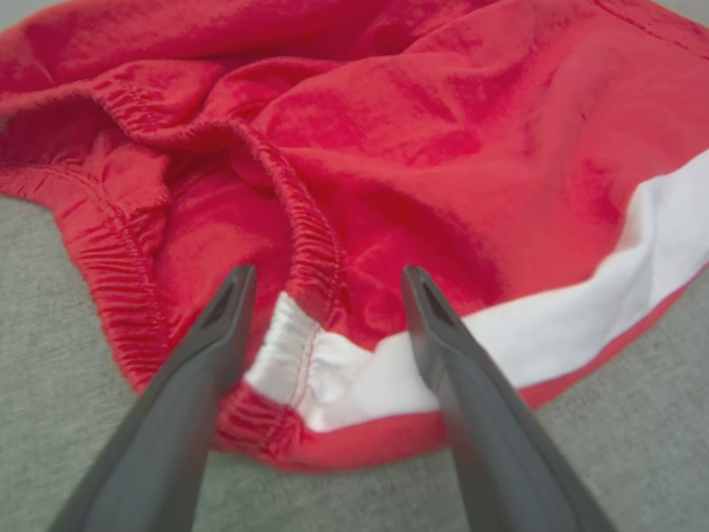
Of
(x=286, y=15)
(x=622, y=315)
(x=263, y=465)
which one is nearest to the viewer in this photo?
(x=263, y=465)

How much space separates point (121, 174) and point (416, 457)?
0.138m

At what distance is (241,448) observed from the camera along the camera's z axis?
0.095m

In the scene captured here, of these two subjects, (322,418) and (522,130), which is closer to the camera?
(322,418)

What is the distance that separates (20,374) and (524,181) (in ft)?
0.557

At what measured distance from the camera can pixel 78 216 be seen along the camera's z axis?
0.415ft

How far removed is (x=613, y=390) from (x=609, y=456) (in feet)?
0.062

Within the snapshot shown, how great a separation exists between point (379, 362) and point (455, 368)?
3.2cm

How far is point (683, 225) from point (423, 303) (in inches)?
4.41

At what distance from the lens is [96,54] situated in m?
0.143

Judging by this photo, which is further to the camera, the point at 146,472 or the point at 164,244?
the point at 164,244

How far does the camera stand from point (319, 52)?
0.171 meters

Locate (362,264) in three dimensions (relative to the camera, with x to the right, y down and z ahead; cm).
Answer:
(0.3, 0.0, 12.3)

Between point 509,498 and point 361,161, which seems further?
point 361,161

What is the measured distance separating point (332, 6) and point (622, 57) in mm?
145

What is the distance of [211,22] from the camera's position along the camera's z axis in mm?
147

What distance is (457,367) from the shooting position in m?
0.073

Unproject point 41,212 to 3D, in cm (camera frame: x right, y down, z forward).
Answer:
(-12.4, -2.1, 14.1)

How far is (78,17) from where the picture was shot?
0.450 feet

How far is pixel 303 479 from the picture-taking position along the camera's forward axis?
0.095m

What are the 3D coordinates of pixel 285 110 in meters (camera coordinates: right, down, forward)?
(-0.029, -0.065, 0.155)

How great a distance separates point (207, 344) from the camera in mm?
74

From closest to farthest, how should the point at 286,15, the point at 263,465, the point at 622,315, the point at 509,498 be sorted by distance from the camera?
1. the point at 509,498
2. the point at 263,465
3. the point at 622,315
4. the point at 286,15
